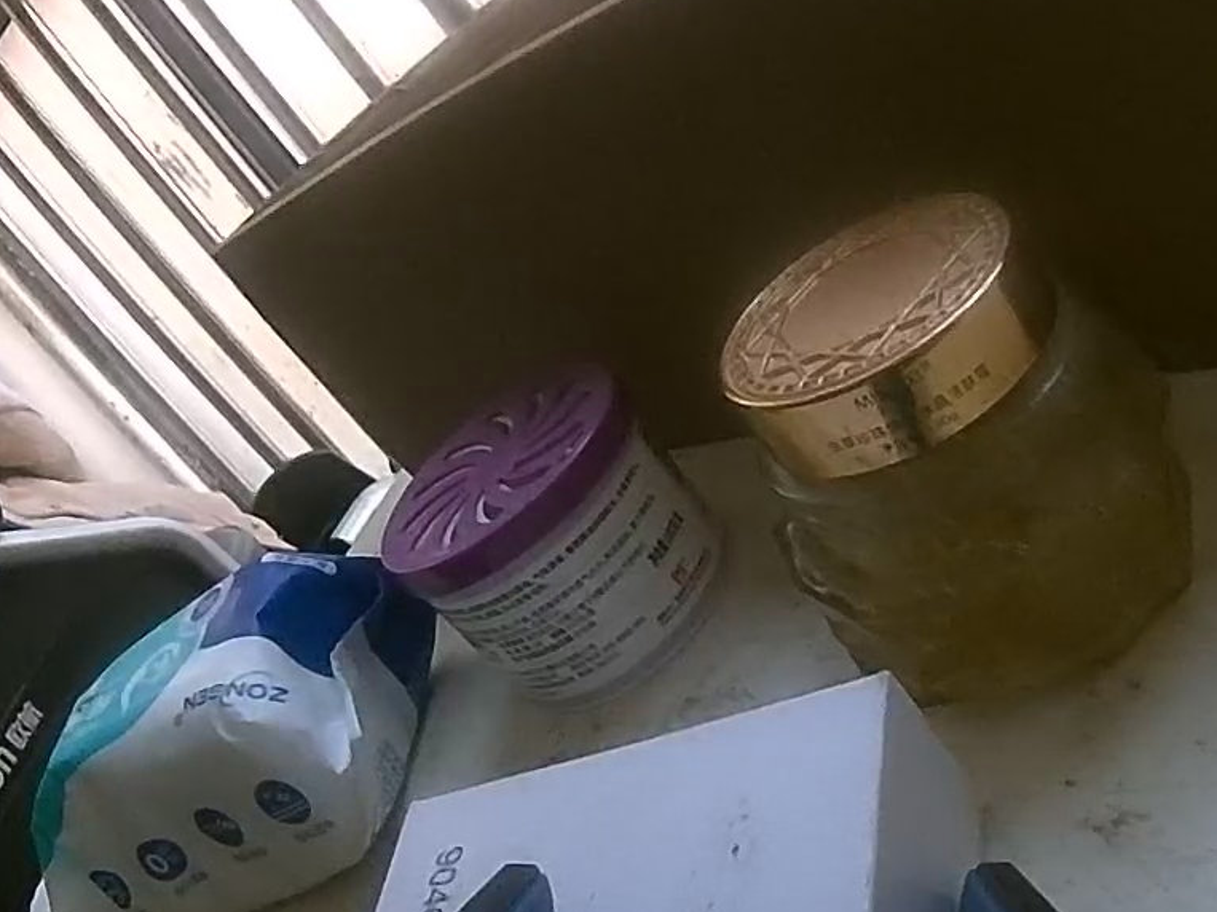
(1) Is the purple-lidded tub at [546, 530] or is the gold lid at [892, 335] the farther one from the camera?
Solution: purple-lidded tub
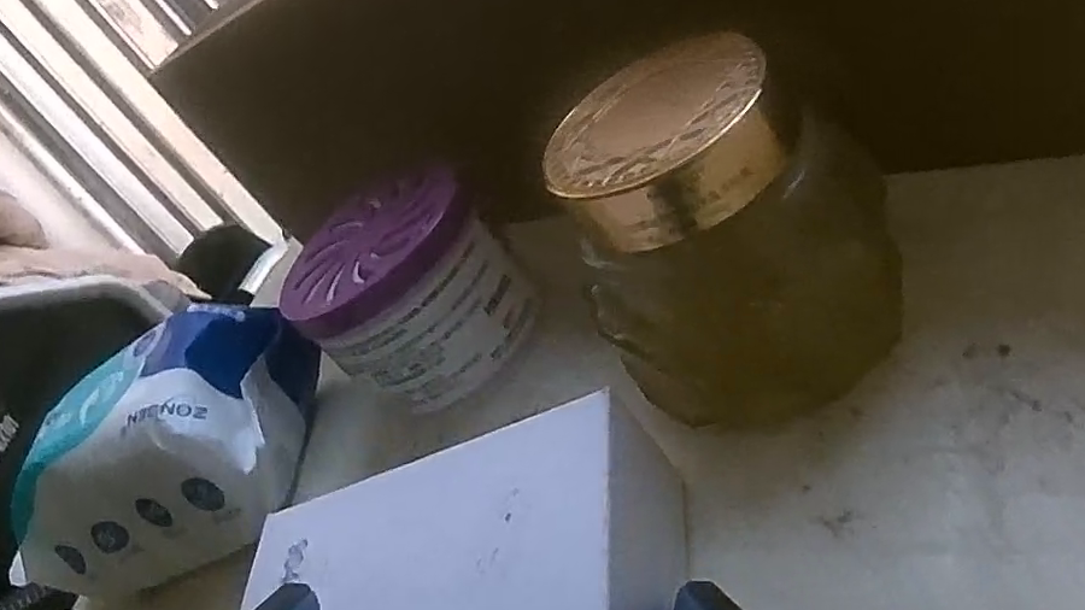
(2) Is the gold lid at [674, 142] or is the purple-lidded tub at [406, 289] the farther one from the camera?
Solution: purple-lidded tub
